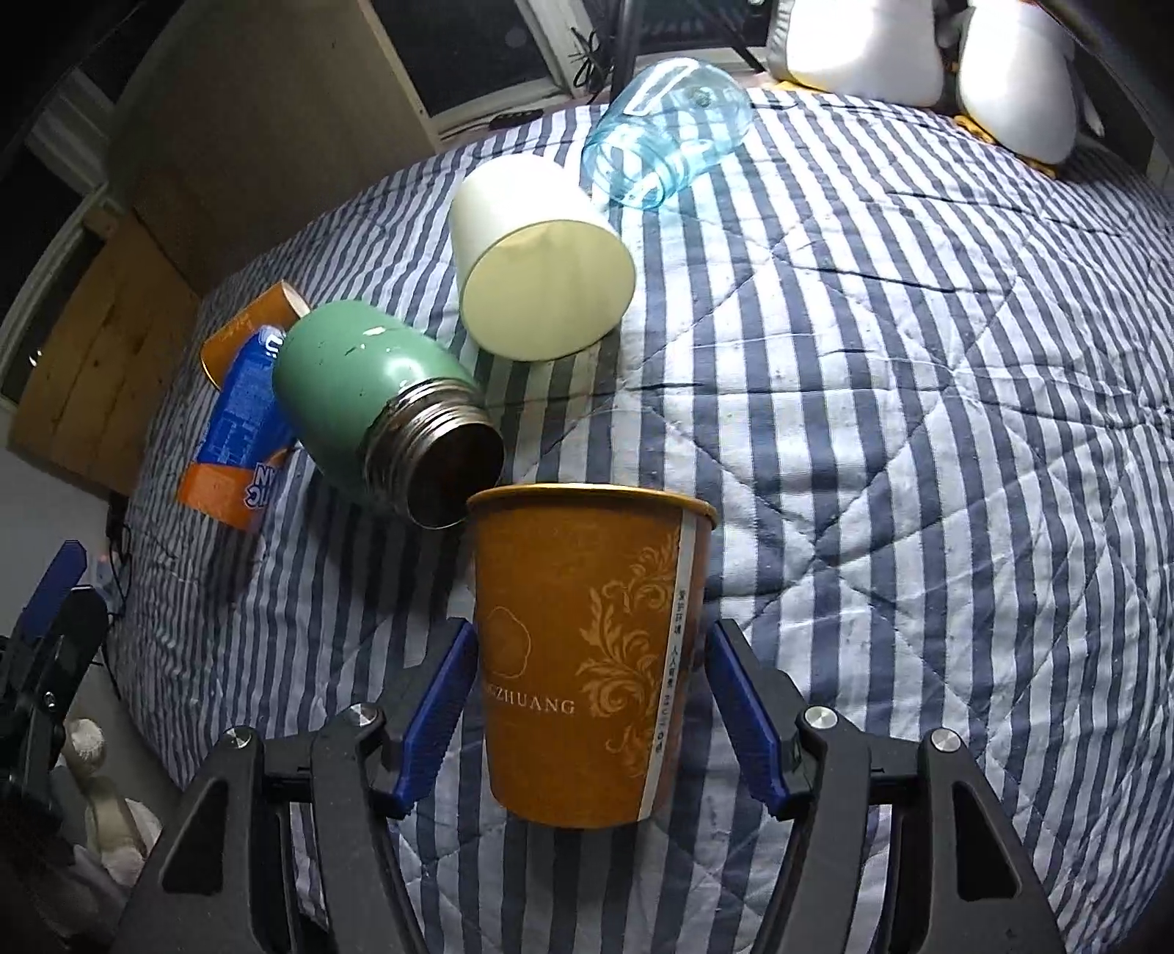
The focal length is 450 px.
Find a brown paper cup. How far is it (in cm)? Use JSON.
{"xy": [588, 574], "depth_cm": 10.1}
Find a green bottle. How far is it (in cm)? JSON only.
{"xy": [389, 415], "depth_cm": 14.5}
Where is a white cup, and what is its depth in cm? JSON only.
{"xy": [544, 269], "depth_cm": 15.8}
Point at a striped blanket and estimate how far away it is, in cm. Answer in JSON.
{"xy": [899, 349], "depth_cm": 15.3}
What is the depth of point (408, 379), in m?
0.150
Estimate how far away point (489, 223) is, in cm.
15.0
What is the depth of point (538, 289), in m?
0.166
